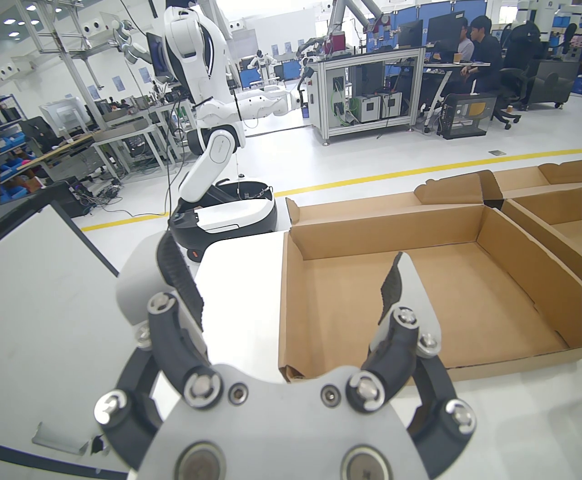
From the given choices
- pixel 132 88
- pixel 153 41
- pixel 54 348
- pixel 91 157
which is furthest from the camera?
pixel 132 88

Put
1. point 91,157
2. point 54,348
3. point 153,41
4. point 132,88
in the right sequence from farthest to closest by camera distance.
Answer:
point 132,88, point 91,157, point 153,41, point 54,348

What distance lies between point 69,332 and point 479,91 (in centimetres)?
392.4

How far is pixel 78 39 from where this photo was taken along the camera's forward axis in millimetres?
2964

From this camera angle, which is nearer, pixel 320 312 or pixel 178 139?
pixel 320 312

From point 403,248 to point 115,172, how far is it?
417.6 centimetres

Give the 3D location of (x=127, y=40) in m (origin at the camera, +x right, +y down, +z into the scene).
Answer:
(-1.996, -2.579, 2.508)

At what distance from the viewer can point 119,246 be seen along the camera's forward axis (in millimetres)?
1948

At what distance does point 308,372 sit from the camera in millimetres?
234

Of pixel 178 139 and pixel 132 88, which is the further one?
pixel 132 88

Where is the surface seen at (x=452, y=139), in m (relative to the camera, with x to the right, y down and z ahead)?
(1.955, -1.189, 2.397)

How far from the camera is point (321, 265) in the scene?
1.215 ft

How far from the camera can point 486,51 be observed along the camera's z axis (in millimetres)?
2217

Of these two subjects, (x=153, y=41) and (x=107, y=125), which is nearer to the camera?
(x=153, y=41)

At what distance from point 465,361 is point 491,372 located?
0.028 m

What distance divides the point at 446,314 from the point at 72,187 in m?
3.716

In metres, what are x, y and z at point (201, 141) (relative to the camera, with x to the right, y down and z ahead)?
(-0.462, -0.570, 1.202)

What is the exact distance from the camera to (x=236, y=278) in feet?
1.303

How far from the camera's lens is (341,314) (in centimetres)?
29.4

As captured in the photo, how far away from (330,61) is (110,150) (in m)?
3.444

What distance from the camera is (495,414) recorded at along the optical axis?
184 millimetres

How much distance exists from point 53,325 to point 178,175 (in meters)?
3.082

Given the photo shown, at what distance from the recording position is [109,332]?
16.37 inches
